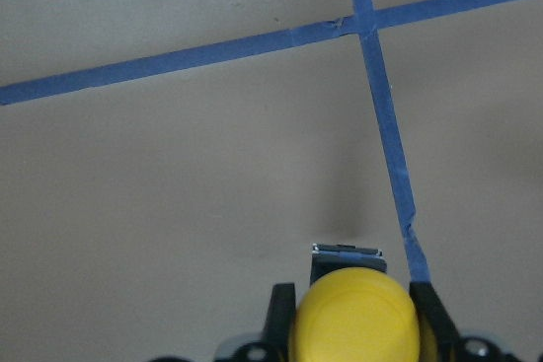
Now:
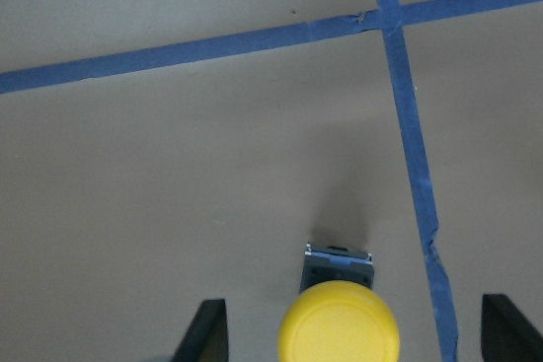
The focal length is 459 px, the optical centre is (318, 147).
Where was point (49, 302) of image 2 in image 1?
[62, 295]
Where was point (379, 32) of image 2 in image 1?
[356, 36]
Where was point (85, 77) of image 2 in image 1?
[85, 86]
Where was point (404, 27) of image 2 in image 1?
[378, 30]
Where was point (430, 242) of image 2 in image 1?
[409, 225]
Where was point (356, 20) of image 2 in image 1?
[335, 25]
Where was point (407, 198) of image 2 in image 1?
[386, 187]
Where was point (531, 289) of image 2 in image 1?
[500, 264]
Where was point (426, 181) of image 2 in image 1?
[403, 171]
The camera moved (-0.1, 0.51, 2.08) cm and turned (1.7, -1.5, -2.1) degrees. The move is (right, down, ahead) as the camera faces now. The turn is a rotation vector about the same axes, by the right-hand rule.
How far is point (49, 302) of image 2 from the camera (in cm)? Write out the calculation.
In image 1: (62, 295)
Lens distortion: small
Corrected for the turn = (62, 295) rotated by (-1.7, 1.5, 2.1) degrees = (70, 299)
Shift in x = 70 − 49 = 21 px
Pixels from centre = 70 − 318 = -248 px
Depth = (focal length × move right − pixels from centre × move ahead) ÷ shift = (459 × (-0.1) − (-248) × 2.08) ÷ 21 = (-45.9 − (-515.84)) ÷ 21 = 469.94 ÷ 21 = 22.4 cm
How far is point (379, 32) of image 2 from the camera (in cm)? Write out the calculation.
In image 1: (356, 36)
Lens distortion: small
Corrected for the turn = (356, 36) rotated by (-1.7, 1.5, 2.1) degrees = (372, 52)
Shift in y = 52 − 32 = 20 px
Pixels from centre = 52 − 147 = -95 px
Depth = (focal length × move down − pixels from centre × move ahead) ÷ shift = (459 × 0.51 − (-95) × 2.08) ÷ 20 = (234.09 − (-197.6)) ÷ 20 = 431.69 ÷ 20 = 21.6 cm
